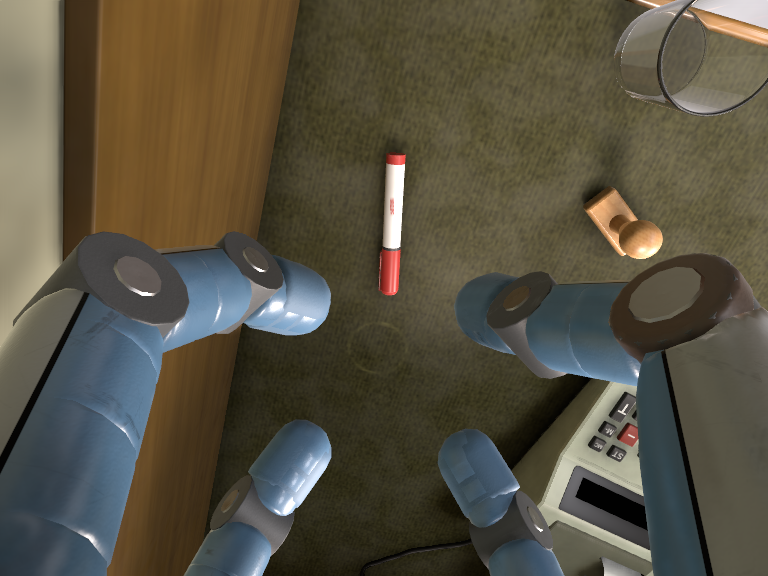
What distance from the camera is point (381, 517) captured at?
0.637m

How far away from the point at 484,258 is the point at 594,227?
0.348 ft

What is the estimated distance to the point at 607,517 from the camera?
1.721 ft

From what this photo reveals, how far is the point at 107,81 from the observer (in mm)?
165

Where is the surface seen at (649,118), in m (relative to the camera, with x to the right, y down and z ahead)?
(0.230, -0.147, 0.430)

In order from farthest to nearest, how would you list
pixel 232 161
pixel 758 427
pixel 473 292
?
pixel 232 161
pixel 473 292
pixel 758 427

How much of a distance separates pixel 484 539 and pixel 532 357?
0.245 ft

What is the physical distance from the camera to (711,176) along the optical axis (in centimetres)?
44.8

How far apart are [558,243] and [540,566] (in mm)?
375

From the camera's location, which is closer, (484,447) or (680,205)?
(484,447)

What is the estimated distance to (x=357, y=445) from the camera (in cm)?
59.0

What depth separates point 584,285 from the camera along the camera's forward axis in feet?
0.357

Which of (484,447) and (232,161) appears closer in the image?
(484,447)

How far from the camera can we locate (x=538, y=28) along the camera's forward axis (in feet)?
1.327

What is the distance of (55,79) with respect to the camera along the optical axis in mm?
161

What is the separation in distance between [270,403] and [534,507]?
0.443m

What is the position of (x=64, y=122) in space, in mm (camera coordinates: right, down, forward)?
(-107, -55, 166)

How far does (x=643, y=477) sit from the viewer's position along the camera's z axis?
6.9 cm

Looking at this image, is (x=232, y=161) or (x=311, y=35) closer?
(x=232, y=161)

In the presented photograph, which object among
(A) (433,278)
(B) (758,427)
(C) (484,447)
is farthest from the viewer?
(A) (433,278)

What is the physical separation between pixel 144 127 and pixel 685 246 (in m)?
0.475

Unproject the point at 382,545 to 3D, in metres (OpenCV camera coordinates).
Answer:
(-0.002, 0.341, 0.658)

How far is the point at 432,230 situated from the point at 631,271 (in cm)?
20.1
